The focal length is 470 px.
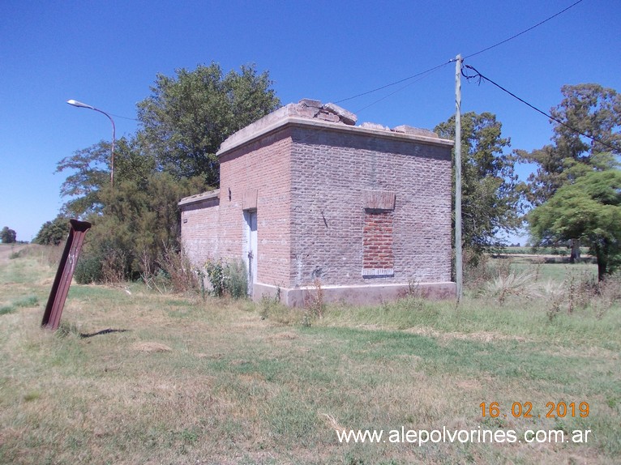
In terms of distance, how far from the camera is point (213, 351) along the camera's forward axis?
7.43 m

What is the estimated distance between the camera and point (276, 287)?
1166cm

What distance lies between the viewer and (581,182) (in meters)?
16.0

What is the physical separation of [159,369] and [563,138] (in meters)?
44.4

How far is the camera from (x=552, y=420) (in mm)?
4562

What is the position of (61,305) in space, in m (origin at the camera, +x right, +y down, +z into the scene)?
(-4.25, 1.25, 8.10)

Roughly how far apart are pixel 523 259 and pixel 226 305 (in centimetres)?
3371

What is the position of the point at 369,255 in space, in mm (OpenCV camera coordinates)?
(1530, 601, 12359)

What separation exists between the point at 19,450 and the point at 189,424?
4.44ft

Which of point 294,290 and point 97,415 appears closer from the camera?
point 97,415

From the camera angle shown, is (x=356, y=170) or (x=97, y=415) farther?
(x=356, y=170)

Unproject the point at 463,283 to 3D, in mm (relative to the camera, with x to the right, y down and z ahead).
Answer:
(5033, 1669, 15641)

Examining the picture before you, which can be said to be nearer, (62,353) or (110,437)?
(110,437)

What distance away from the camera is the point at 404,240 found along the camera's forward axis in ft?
42.7

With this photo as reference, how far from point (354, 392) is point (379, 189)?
7999 millimetres

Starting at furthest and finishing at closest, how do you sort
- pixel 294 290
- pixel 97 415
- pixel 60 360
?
1. pixel 294 290
2. pixel 60 360
3. pixel 97 415

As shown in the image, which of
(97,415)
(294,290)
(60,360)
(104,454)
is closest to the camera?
(104,454)

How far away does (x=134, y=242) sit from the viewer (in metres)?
18.5

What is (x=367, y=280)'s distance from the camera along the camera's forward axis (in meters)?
12.3

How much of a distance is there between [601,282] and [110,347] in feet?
41.1

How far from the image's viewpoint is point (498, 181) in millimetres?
26109

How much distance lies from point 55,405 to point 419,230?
10377mm

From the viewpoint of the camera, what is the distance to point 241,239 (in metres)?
13.9
